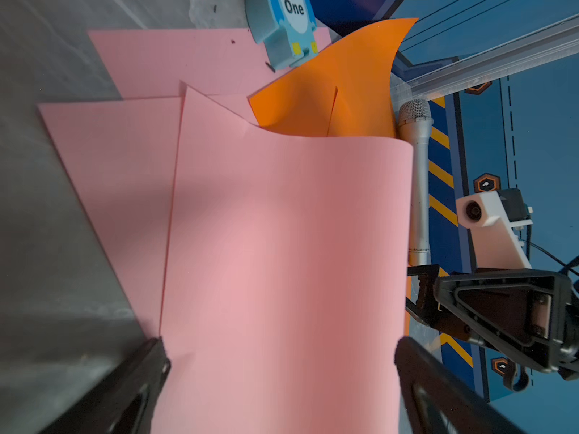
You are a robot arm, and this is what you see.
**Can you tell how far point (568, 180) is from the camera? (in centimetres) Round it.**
45

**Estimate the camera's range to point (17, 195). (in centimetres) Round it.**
7

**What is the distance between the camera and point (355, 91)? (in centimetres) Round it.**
26

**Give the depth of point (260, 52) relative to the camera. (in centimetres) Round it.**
15

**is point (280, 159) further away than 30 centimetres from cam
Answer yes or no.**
No.

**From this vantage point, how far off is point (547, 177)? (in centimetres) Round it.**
47

